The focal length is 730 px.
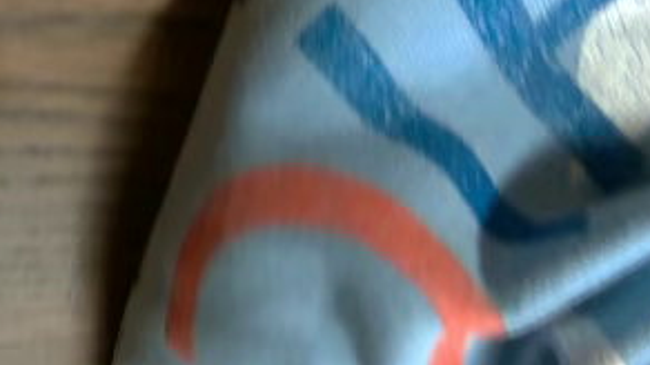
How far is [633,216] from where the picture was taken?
0.379ft

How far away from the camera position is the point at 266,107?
0.109 m

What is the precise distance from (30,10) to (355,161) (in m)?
0.055

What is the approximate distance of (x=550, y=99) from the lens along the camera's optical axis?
0.115 meters

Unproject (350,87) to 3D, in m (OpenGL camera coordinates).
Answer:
(0.003, 0.014, -0.107)

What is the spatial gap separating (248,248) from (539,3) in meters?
0.057

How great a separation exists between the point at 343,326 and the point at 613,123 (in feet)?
0.172

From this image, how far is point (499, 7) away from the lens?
0.108 m

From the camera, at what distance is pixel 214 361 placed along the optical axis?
124 mm

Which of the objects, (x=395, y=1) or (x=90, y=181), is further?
(x=90, y=181)

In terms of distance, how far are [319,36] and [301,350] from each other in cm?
5.2

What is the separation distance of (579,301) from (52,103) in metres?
0.091

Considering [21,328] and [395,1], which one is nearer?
[395,1]

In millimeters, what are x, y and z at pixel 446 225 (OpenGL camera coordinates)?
(18, -7, -116)

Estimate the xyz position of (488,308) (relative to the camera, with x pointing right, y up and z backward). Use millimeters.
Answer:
(25, -20, -118)

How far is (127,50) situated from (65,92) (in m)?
0.013

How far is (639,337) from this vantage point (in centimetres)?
11.9

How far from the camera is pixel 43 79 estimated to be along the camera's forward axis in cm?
11.3

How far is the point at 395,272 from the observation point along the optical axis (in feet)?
0.382

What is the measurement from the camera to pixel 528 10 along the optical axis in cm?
10.9
